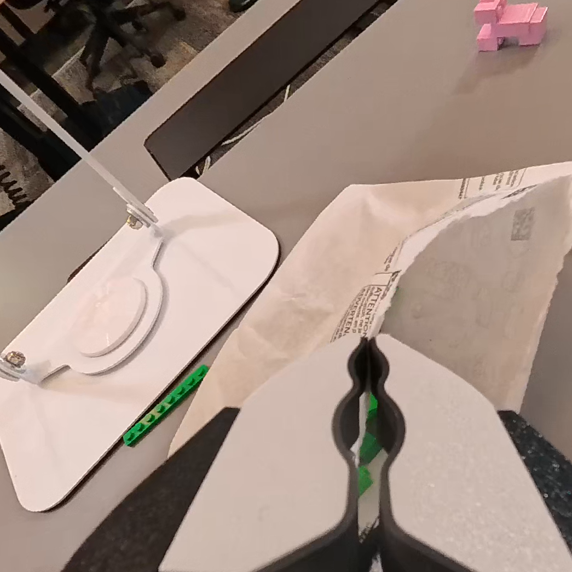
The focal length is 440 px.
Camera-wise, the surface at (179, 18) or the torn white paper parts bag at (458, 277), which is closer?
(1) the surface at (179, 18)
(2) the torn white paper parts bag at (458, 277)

2

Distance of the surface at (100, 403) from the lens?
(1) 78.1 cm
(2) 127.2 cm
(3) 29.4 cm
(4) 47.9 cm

3

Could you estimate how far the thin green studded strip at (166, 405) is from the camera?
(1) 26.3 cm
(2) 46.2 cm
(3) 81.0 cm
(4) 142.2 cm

1

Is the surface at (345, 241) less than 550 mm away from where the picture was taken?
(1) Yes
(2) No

1

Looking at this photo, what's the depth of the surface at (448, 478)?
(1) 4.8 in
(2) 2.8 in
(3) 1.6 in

2

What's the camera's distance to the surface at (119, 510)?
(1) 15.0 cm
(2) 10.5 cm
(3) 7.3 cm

3

